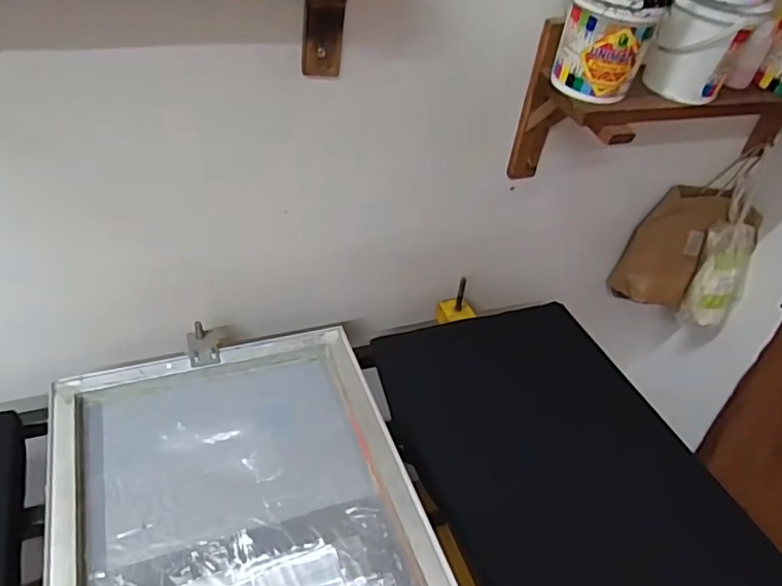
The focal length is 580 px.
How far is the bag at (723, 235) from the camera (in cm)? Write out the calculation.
Edge pixels: (746, 156), (706, 327)
True span ~ 37.8 cm
Span in pixels = sqrt((746 - 706)**2 + (327 - 156)**2) = 176 px
Depth = focal length * true span / span in pixels = 580 * 37.8 / 176 = 124.6 cm
